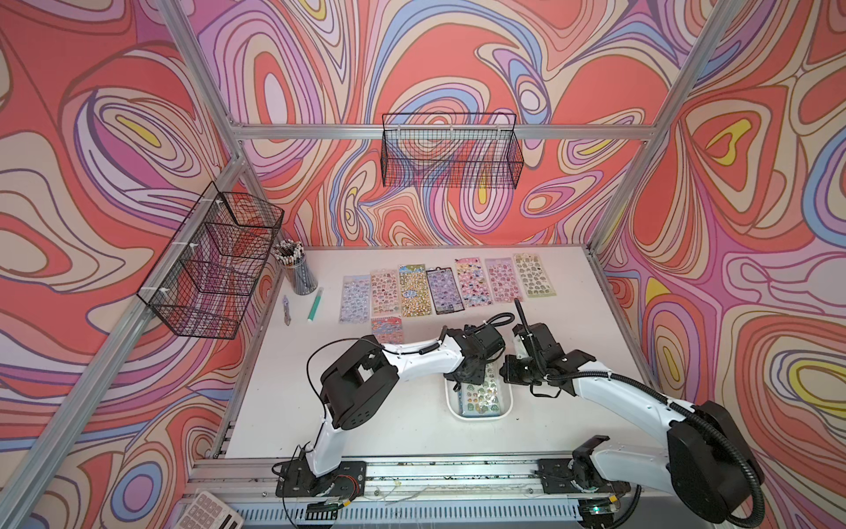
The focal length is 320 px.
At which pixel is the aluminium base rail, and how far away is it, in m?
(666, 491), 0.500 m
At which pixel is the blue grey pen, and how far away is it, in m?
(285, 302), 1.057 m
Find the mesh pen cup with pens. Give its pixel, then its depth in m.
(288, 253), 0.994 m
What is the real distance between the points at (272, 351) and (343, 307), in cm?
24.4
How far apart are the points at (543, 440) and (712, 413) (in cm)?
43.6
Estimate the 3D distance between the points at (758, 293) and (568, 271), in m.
0.540
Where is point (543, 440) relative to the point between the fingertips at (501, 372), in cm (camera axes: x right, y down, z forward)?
8.9, 14.8, -7.0
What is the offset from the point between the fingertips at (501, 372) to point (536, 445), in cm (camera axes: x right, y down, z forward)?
7.2, 16.0, -7.0
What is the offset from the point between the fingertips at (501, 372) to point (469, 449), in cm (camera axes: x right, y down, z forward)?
-9.5, 16.8, -7.6
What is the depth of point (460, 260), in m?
1.193
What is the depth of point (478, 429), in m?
0.823
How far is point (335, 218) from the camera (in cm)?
116.6
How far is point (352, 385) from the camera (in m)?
0.503
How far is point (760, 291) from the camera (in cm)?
64.2
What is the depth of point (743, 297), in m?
0.682
